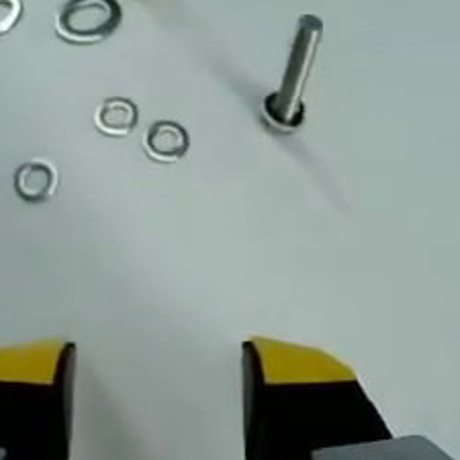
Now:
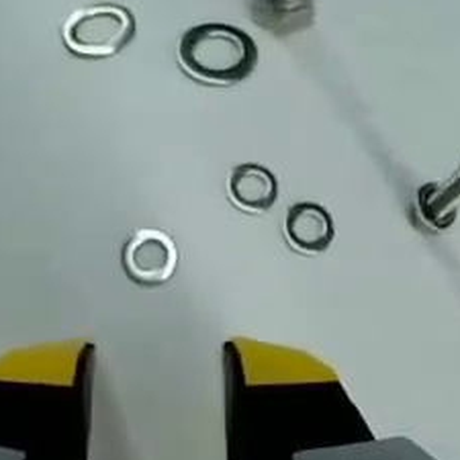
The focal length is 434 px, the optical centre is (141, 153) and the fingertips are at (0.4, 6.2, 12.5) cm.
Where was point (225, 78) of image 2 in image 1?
[96, 35]
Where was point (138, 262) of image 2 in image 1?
[28, 185]
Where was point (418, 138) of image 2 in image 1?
[264, 57]
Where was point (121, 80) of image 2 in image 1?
[13, 52]
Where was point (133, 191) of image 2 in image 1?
[23, 134]
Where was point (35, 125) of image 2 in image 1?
out of view
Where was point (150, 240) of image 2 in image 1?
[36, 166]
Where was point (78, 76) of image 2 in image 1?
out of view
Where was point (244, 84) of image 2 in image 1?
[111, 38]
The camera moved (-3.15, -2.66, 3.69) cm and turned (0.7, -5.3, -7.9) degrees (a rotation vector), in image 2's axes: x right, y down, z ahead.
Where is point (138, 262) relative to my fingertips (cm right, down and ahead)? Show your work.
In image 1: (28, 185)
Lens distortion: small
Corrected for the turn = (28, 185) rotated by (-0.7, 5.3, 7.9) degrees = (66, 177)
Parallax in y = 177 − 262 = -85 px
Pixels from centre = 177 − 153 = 24 px
Depth = (focal length × move down − pixels from centre × move ahead) ÷ parallax = (434 × (-2.66) − 24 × 3.69) ÷ (-85) = (-1154.44 − 88.56) ÷ (-85) = -1243 ÷ (-85) = 14.6 cm
Right of the camera = (x − centre x) × depth ÷ focal length = (138 − 141) × 14.6 ÷ 434 = -0.1 cm
Down from the camera = (y − centre y) × depth ÷ focal length = (262 − 153) × 14.6 ÷ 434 = 3.7 cm
From the fingertips = (right, down, depth) − fingertips = (-0.1, 3.7, 14.6) − (0.4, 6.2, 12.5) = (-0.5, -2.5, 2.1) cm
Would the fingertips close on that exact spot? no
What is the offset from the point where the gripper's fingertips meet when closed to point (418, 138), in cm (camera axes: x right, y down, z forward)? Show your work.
In image 1: (264, 57)
Lens distortion: too large to triangulate
Estimated depth ≈ 15.7 cm
Right of the camera ≈ 11.7 cm
Down from the camera ≈ -0.6 cm
From the fingertips = (right, down, depth) − fingertips = (11.7, -0.6, 15.7) − (0.4, 6.2, 12.5) = (11.3, -6.8, 3.2) cm
Would the fingertips close on that exact spot? no
